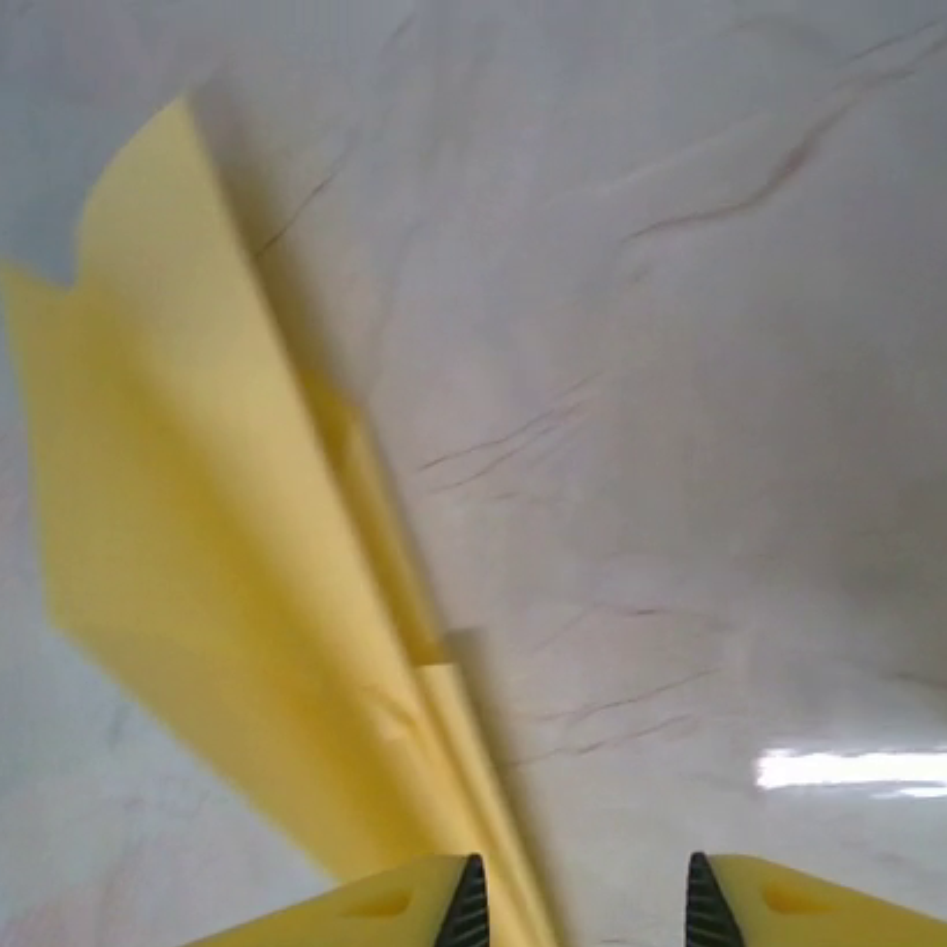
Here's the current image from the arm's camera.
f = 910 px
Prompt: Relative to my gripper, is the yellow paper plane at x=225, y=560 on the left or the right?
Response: For alignment with the yellow paper plane at x=225, y=560, the direction of travel is left.

